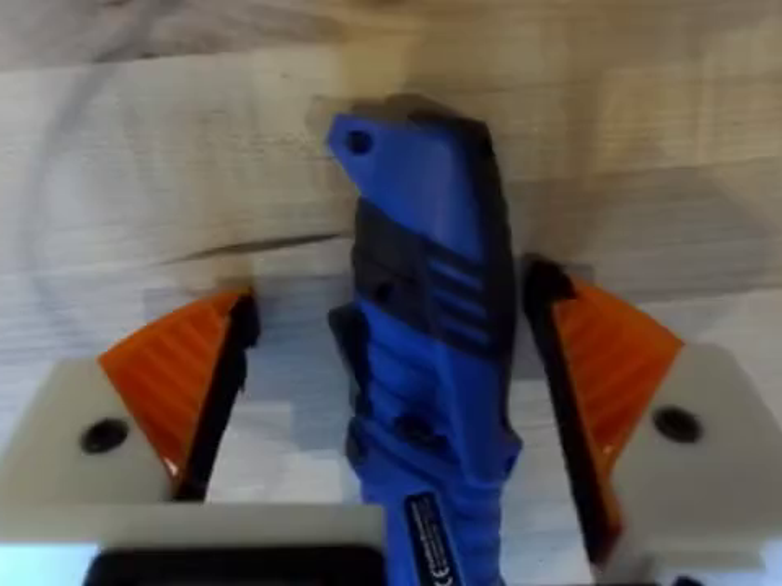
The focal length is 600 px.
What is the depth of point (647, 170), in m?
0.211
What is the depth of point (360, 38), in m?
0.192
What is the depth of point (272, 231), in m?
0.209
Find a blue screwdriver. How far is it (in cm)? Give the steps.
Location: (426, 360)
Edges: (338, 346), (514, 339)
Apparent size = sqrt((514 - 338)**2 + (346 - 339)**2) = 176 px
Real size ~ 5.9 cm
Depth = focal length * real size / apparent size = 600 * 5.9 / 176 = 20.1 cm
